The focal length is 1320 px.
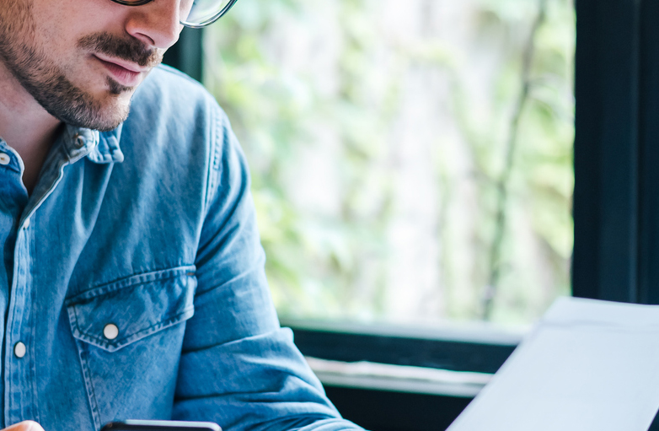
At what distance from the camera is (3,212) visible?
131cm

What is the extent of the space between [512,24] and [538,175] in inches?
8.4

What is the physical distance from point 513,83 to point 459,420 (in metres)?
1.02

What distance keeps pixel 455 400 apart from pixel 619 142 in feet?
1.32

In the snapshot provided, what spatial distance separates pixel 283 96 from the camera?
2.04 meters

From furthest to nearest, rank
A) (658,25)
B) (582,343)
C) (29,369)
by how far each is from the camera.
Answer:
(658,25)
(29,369)
(582,343)

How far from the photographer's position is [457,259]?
190 cm

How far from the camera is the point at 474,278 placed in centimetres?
188

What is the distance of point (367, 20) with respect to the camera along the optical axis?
1.96 meters

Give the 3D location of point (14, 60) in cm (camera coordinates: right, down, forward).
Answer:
(-31, -15, 130)

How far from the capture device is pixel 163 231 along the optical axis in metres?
1.41

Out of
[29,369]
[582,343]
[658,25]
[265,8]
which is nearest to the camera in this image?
[582,343]

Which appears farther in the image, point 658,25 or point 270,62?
point 270,62

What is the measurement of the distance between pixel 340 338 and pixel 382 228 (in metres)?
0.17

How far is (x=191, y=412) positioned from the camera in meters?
1.40

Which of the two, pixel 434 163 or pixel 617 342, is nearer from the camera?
pixel 617 342

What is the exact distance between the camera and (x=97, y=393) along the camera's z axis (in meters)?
1.35

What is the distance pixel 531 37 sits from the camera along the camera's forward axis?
1823mm

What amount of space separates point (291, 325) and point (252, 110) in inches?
13.5

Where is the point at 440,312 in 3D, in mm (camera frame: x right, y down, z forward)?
(160, 139, 1920)

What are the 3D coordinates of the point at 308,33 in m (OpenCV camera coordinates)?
(-0.03, -0.28, 2.01)

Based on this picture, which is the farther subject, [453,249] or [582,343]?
[453,249]

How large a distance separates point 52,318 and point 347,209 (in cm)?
74
